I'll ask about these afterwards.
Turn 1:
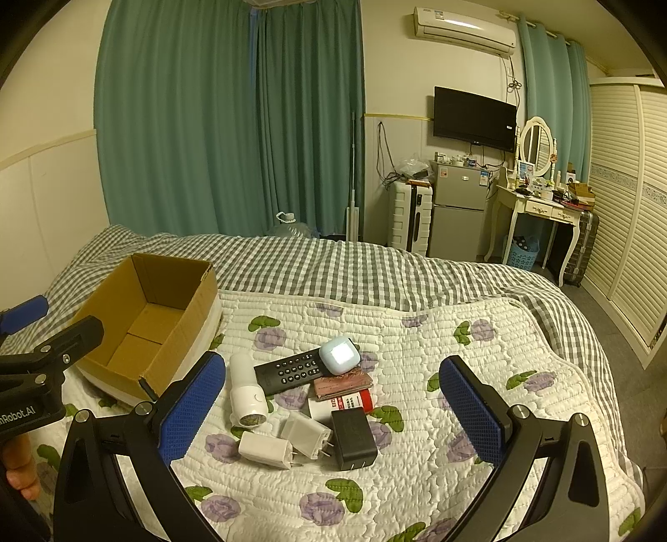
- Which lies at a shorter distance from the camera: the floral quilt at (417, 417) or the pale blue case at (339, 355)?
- the floral quilt
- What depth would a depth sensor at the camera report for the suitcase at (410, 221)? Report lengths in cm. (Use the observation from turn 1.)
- approx. 172.4 centimeters
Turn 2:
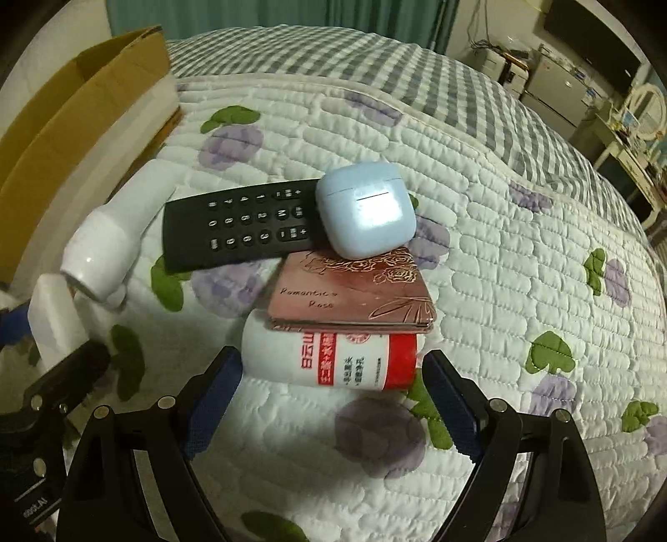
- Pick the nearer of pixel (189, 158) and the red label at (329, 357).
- the red label at (329, 357)
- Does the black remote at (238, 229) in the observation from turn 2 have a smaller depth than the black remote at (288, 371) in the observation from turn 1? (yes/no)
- yes
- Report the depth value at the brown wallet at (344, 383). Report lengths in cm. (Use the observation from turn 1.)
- approx. 29.8 centimeters
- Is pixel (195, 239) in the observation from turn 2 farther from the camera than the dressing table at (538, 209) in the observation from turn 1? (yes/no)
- no
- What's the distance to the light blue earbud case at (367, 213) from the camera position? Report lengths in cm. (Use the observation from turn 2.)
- approx. 11.9 centimeters
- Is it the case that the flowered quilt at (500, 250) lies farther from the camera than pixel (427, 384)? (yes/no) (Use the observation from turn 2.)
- yes
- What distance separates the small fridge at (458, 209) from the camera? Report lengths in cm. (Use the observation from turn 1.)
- approx. 163.0 centimeters
